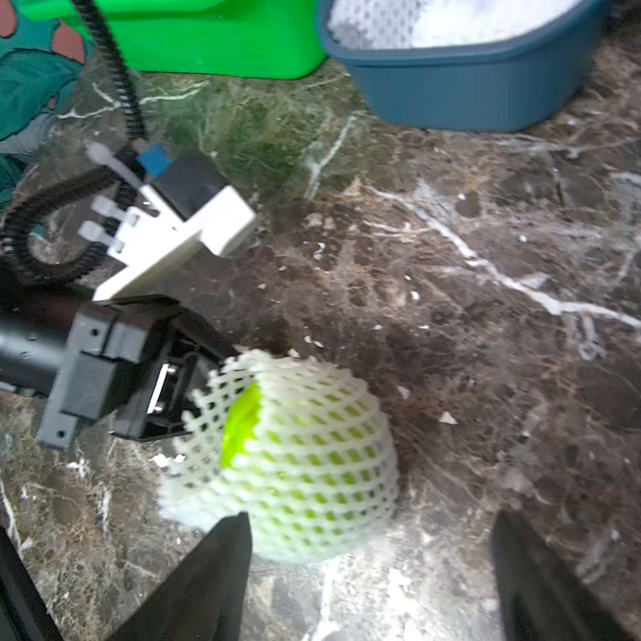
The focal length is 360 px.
how to center the jaws on the green basket at (249, 38)? left or right, up or down, how much
[cm]
Aligning the claw with the green basket at (249, 38) in the tool frame takes 8.9 cm left and 14.8 cm up.
At what distance from the camera does the green basket at (249, 38) appear (cm)?
From where the picture was taken, the green basket at (249, 38) is about 26.5 cm away.
